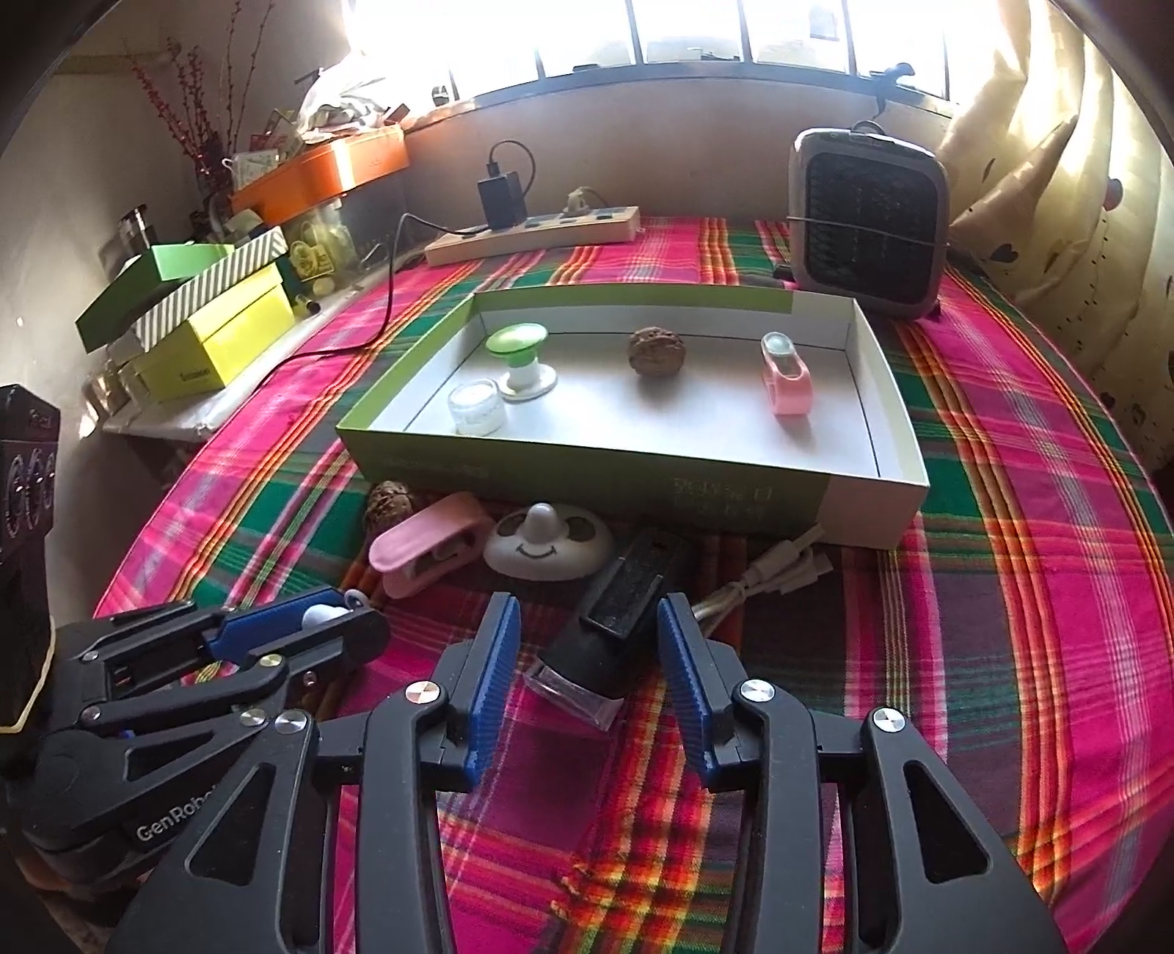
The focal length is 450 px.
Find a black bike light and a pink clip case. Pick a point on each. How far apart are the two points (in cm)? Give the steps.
Black bike light: pixel (593, 664), depth ≈ 11.5 cm
Pink clip case: pixel (442, 538), depth ≈ 15.3 cm
Offset across the image ≈ 6.0 cm
Depth offset = 15.3 − 11.5 = 3.8 cm
Total distance = √(offset across the image² + depth offset²) = √(6.0² + 3.8²) = 7.1 cm
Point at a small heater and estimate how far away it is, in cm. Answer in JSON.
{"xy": [870, 197], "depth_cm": 20.2}
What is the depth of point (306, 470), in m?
0.235
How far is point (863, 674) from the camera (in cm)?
11.5
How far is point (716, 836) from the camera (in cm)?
9.3
